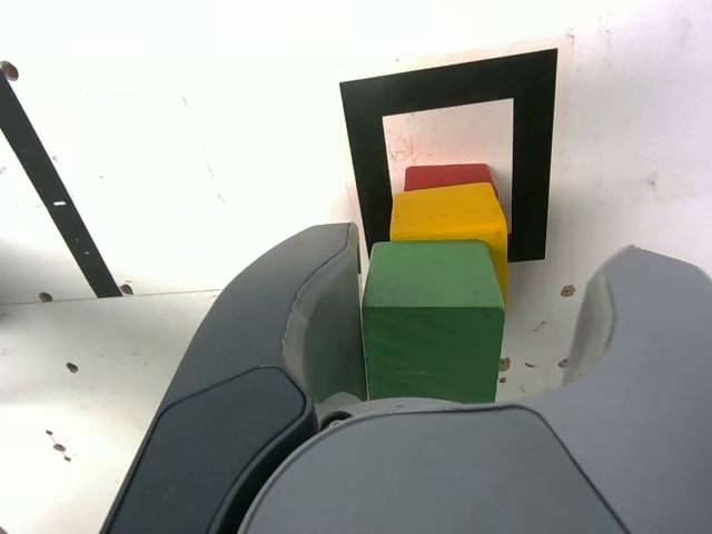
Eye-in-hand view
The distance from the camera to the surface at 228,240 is 25.7 centimeters.
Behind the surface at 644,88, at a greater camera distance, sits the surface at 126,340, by 12.1 centimeters.
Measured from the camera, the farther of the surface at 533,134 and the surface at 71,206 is the surface at 71,206.
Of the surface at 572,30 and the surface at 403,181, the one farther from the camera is the surface at 403,181.
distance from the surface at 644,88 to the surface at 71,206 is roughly 30.8 centimeters
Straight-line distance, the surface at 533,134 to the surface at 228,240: 17.4 centimeters.
